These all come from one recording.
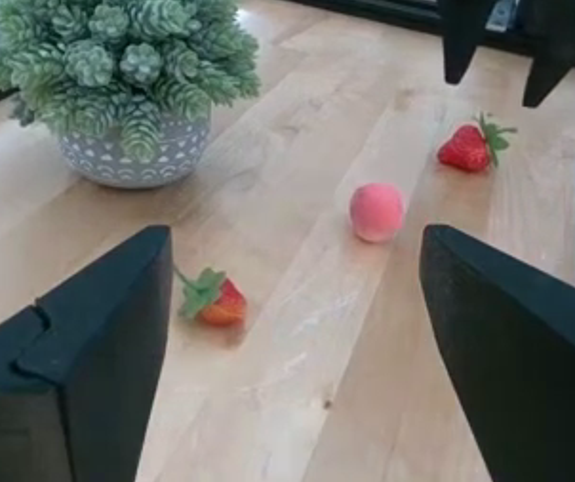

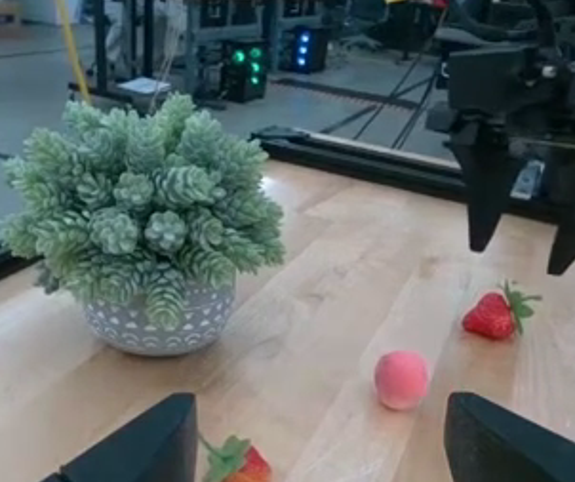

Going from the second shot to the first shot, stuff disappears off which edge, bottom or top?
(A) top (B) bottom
(A)

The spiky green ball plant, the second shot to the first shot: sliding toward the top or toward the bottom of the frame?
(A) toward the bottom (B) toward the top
(B)

